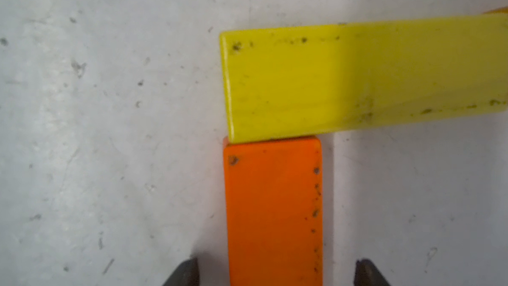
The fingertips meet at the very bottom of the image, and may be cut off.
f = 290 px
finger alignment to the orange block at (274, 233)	Left 0.001 meters and up 0.021 meters
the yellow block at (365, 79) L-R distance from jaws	Right 0.024 meters
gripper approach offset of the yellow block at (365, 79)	0.014 meters
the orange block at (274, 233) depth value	0.084 meters
